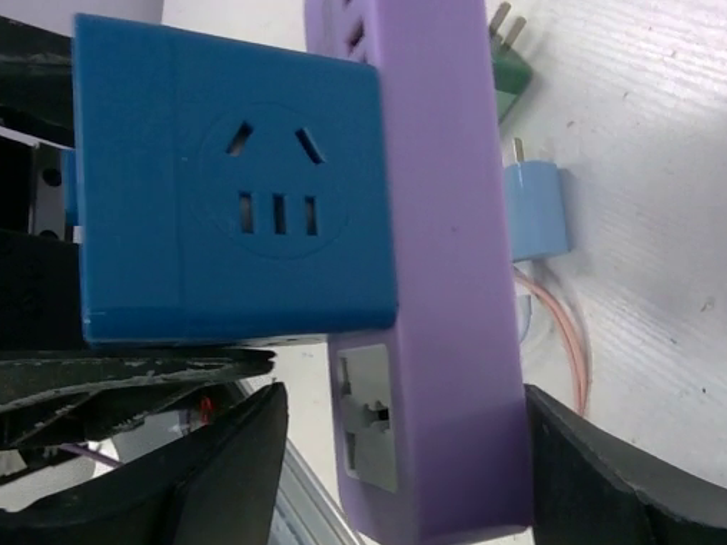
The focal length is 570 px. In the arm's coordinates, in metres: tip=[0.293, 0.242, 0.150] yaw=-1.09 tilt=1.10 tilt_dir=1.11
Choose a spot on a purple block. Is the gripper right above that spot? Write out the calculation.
Purple block: pixel (455, 485)
Going straight down, the gripper lands at: (399, 394)
Offset right in the image ≈ 0.032 m
Offset up in the image ≈ -0.013 m
Image right, in the arm's axes = (cos(yaw), sin(yaw)) = (cos(-1.09), sin(-1.09)) = (0.462, -0.887)
Image up, in the arm's axes = (-sin(yaw), cos(yaw)) = (0.887, 0.462)
Move = offset right · image right + offset up · image up = 0.032 · (0.462, -0.887) + (-0.013) · (0.887, 0.462) = (0.003, -0.034) m
Target = tip + move = (0.293, 0.242) + (0.003, -0.034) = (0.296, 0.208) m
Distance to move = √(0.003² + (-0.034)²) = 0.034 m
Lined up (within 0.02 m)? 0.034 ≥ 0.02, so no
